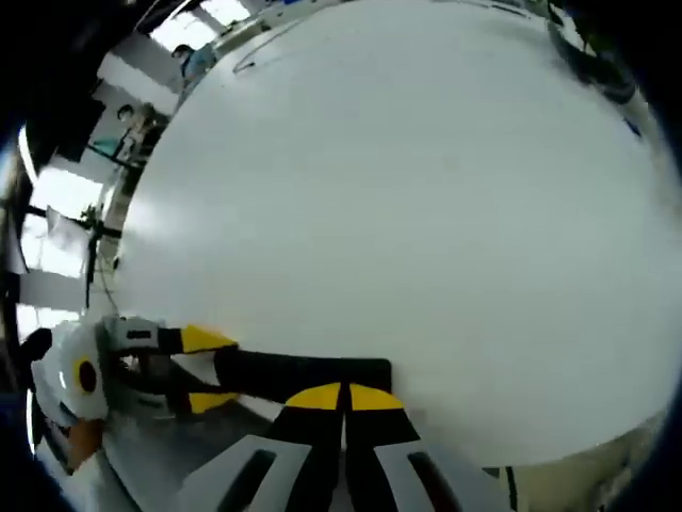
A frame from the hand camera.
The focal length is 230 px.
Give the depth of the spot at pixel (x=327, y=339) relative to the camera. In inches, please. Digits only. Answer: 5.9
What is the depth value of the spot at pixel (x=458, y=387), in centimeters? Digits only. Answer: 11.4
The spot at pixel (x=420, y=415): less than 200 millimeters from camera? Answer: Yes.
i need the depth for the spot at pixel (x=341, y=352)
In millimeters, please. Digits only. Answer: 145
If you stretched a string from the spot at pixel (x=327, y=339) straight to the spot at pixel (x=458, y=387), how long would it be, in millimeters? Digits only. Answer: 94
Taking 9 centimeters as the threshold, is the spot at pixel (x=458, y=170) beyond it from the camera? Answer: Yes.
